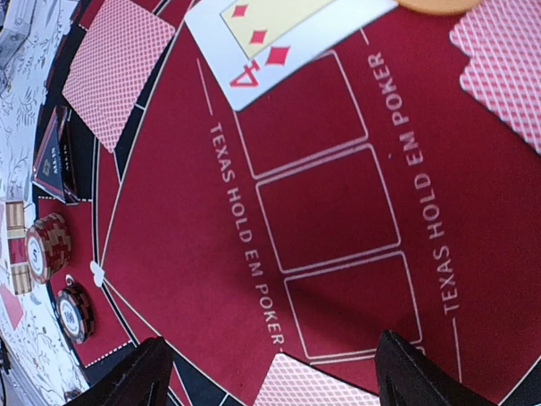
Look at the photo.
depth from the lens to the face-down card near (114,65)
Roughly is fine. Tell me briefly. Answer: 147 millimetres or so.
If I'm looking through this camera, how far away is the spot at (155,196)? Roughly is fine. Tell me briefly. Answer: Roughly 137 millimetres from the viewpoint.
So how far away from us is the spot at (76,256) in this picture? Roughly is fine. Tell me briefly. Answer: 174 millimetres or so.
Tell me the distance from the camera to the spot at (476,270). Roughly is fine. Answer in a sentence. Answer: It's roughly 84 millimetres from the lens.
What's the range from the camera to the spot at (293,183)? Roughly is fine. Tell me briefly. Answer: Estimated at 109 millimetres.
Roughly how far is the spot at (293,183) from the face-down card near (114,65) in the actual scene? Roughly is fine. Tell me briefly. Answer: Estimated: 127 millimetres.
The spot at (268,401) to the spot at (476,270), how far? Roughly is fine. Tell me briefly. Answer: Looks like 104 millimetres.
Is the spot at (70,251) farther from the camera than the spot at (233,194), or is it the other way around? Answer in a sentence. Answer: The more distant is the spot at (70,251).
